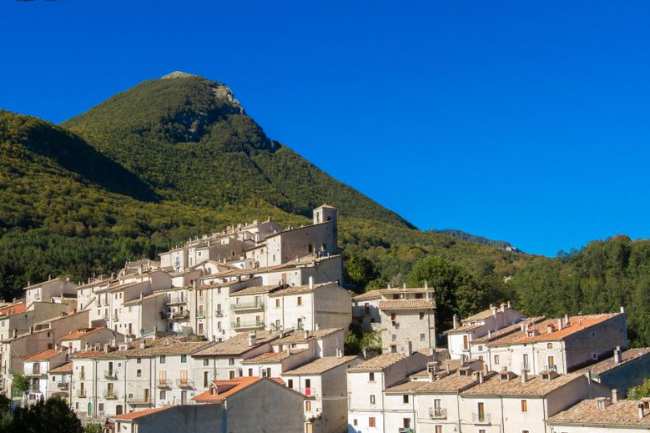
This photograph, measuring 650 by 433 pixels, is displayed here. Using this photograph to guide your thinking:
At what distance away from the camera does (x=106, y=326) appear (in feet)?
252

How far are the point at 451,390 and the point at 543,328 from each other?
1123 centimetres

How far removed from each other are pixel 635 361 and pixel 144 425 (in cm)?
2744

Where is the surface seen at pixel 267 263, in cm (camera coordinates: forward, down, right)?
(7931, 428, -527)

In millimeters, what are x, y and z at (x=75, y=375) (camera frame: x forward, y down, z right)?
(64818, 11979, -18749)

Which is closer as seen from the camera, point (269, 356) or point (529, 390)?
point (529, 390)

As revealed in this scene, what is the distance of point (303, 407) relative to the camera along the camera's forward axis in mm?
51099

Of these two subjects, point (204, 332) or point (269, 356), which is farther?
point (204, 332)

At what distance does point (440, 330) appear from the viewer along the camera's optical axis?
6731 centimetres

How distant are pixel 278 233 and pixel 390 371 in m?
30.8

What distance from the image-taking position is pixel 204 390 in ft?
185

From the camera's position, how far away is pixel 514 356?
52.4 meters

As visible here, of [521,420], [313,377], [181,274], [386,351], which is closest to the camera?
[521,420]

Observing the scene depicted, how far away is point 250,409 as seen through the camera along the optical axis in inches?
1902

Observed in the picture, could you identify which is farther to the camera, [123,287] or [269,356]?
[123,287]

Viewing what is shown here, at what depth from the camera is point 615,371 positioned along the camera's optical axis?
47.7 meters

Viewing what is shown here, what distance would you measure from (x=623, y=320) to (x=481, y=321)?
30.7ft

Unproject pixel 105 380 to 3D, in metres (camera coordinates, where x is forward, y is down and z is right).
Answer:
(61.76, 11.71, -15.71)

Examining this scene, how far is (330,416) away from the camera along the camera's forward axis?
5175 centimetres

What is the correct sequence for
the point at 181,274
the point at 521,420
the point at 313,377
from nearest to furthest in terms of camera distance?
the point at 521,420
the point at 313,377
the point at 181,274

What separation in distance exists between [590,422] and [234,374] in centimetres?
2420

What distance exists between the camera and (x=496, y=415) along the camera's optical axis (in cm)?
4380

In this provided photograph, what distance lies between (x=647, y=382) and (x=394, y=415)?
14128 mm
